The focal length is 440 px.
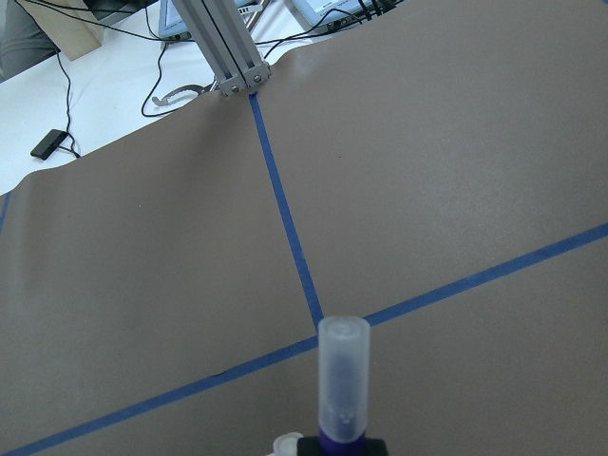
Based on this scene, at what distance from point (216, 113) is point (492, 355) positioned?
445mm

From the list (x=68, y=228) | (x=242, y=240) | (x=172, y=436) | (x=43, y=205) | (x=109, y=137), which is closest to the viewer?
(x=172, y=436)

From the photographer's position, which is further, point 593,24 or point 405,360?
point 593,24

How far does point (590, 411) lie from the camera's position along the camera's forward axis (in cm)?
27.3

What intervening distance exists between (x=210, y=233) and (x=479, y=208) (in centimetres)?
26.8

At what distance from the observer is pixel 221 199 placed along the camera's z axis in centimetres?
49.1

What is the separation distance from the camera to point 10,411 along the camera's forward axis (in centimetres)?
42.4

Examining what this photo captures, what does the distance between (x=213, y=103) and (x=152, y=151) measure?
10.6 centimetres

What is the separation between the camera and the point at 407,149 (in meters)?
0.442

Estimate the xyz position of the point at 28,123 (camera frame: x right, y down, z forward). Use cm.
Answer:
(-63.1, -23.5, 100.2)

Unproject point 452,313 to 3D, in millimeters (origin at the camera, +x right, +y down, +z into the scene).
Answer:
(114, 67, 336)

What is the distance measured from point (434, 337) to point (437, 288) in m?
0.041

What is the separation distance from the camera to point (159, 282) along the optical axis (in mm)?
454

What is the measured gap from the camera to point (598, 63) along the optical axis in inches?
16.55

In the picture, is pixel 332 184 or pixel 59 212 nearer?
pixel 332 184

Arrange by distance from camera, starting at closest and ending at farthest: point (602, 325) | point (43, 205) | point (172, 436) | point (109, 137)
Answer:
1. point (602, 325)
2. point (172, 436)
3. point (43, 205)
4. point (109, 137)

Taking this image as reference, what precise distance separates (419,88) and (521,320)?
278 mm

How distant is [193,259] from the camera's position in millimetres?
456

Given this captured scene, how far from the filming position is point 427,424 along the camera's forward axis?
0.300 meters

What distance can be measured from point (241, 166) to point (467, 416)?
0.345 m

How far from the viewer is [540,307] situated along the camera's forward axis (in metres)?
0.317

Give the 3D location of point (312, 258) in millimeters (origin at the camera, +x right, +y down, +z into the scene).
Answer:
(7, 30, 407)

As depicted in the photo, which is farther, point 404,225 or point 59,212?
point 59,212
